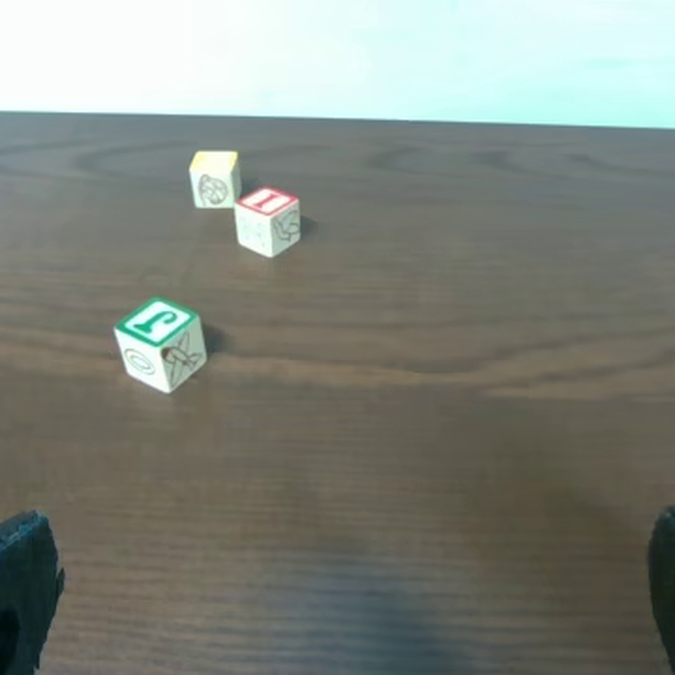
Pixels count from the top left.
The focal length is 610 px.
Does a leftward nudge carry the yellow cube seen at x=214, y=179 away from the centre or toward the centre of the image? Return JSON. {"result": "away from the centre"}
Which of the green-topped cube seen at x=160, y=345 or the yellow cube seen at x=214, y=179 leaves more empty space between itself and the top of the image? Return JSON. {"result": "the green-topped cube"}
Which sideways error, right or left from the camera's view, does the green-topped cube seen at x=160, y=345 have when the gripper is the reference? Return JSON. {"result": "left"}
